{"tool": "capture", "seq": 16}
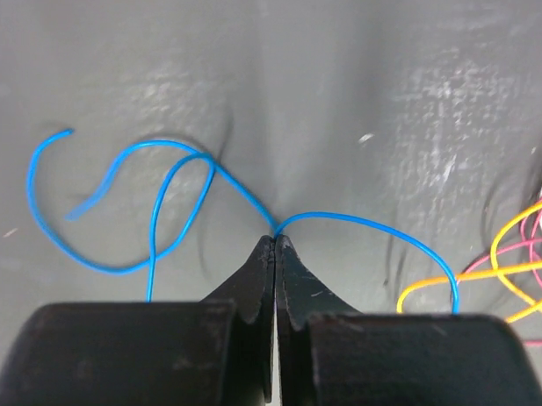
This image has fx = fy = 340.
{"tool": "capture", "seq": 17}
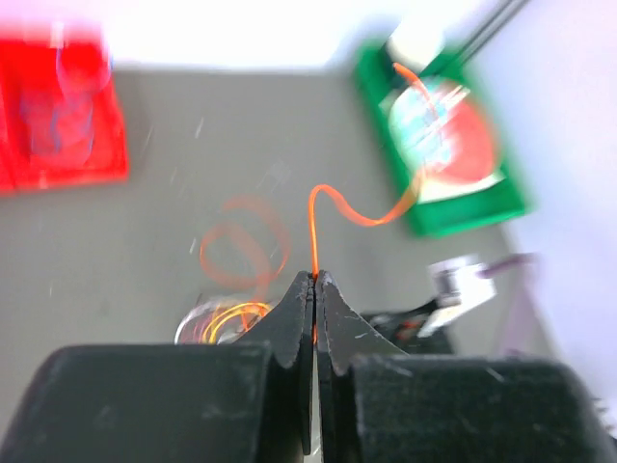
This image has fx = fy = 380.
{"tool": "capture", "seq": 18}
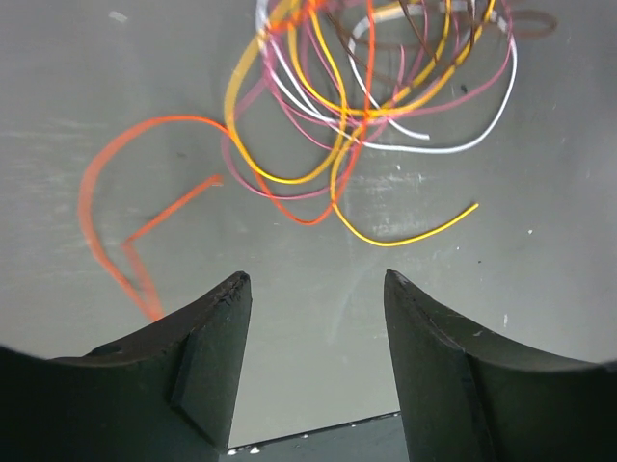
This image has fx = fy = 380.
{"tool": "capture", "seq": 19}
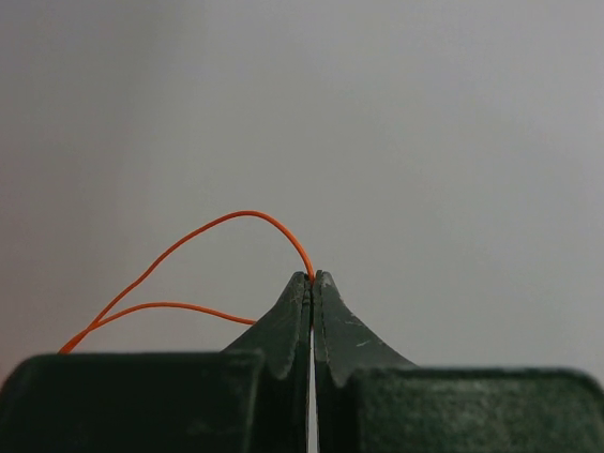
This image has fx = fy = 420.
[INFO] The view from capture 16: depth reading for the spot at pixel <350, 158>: 14 centimeters
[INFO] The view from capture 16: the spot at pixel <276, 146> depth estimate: 14 centimeters
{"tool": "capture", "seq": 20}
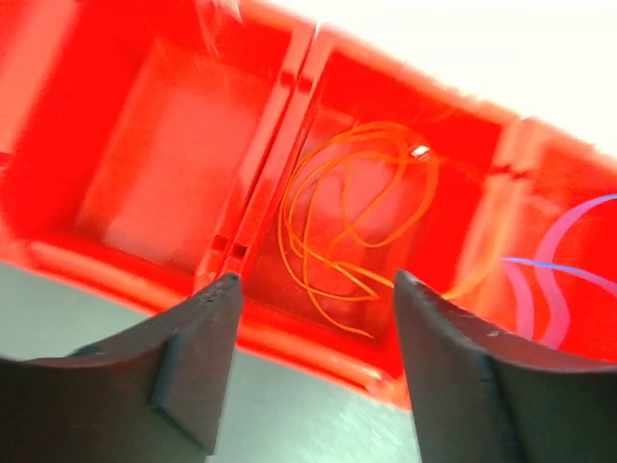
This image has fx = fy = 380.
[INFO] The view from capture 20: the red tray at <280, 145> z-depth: 19 centimeters
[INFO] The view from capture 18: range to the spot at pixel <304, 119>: 21 centimeters
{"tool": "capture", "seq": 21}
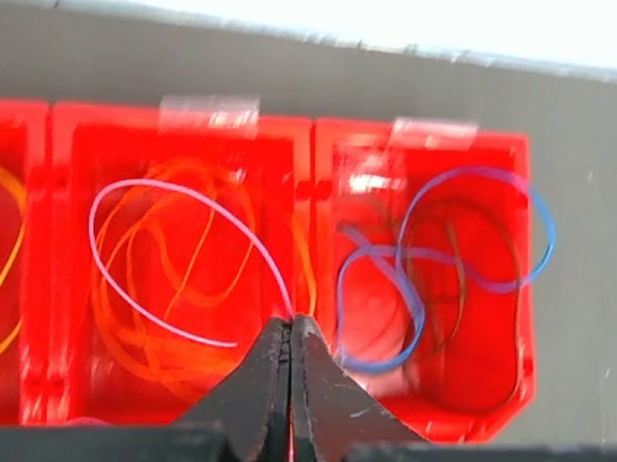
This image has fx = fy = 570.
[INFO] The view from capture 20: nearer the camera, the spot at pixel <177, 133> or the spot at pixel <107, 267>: the spot at pixel <107, 267>
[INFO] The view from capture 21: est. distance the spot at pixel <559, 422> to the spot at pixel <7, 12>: 44 centimeters
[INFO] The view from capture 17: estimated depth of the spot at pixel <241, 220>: 55 centimeters
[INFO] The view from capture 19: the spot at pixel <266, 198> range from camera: 32 centimeters
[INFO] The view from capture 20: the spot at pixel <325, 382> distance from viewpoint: 26 centimeters
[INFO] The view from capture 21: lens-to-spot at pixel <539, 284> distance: 40 centimeters
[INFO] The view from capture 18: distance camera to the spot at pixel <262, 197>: 22 centimeters
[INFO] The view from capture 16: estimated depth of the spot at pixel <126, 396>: 3 centimeters
